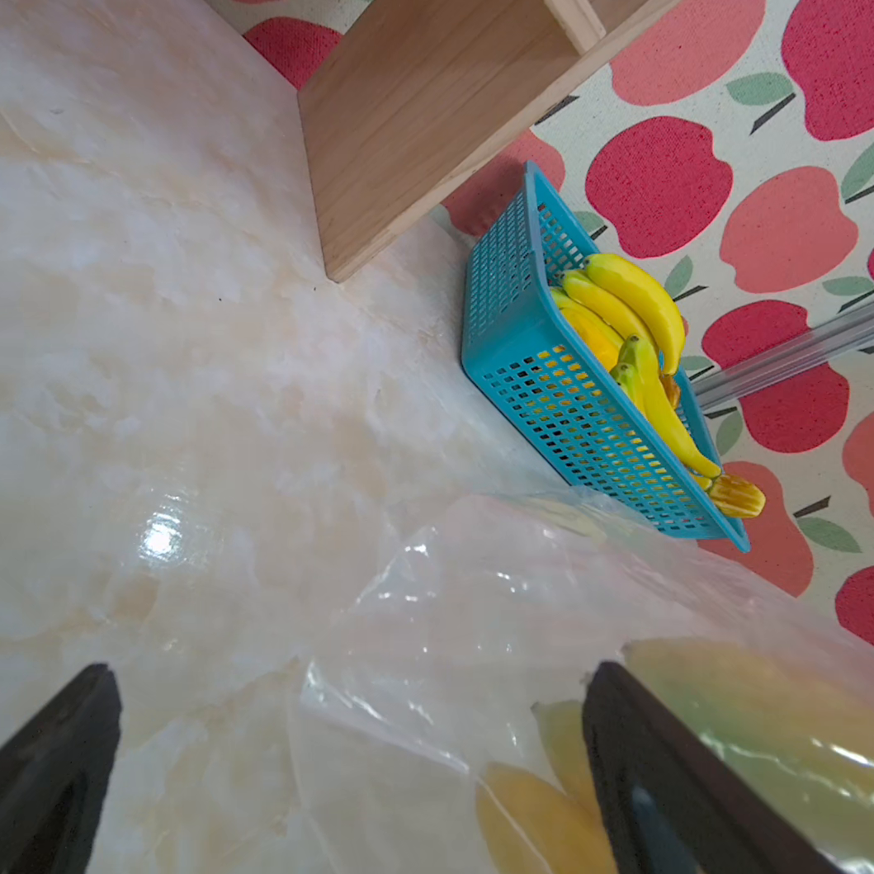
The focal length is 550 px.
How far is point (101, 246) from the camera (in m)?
0.27
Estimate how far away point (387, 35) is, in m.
0.42
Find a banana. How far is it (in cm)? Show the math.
Position in the image: (617, 276)
Edge pixels: (602, 253), (682, 352)
Size in pixels = √((682 − 602)² + (352 − 253)²) = 127 px
Real size ≈ 14.0 cm
Depth = focal length × real size ÷ size in pixels = 550 × 14.0 ÷ 127 = 60.6 cm
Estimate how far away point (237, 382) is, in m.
0.29
